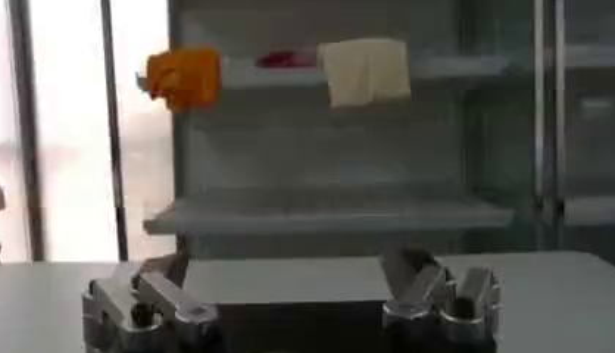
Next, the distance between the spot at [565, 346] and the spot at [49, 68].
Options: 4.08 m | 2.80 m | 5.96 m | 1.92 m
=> 1.92 m
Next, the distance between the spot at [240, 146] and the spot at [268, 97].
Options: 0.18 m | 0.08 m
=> 0.18 m
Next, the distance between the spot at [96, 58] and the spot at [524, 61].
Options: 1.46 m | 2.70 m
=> 1.46 m
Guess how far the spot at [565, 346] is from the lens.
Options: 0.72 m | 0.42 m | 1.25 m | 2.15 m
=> 0.42 m
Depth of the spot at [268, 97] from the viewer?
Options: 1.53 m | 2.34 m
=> 1.53 m
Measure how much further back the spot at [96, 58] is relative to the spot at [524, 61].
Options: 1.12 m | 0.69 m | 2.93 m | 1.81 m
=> 0.69 m
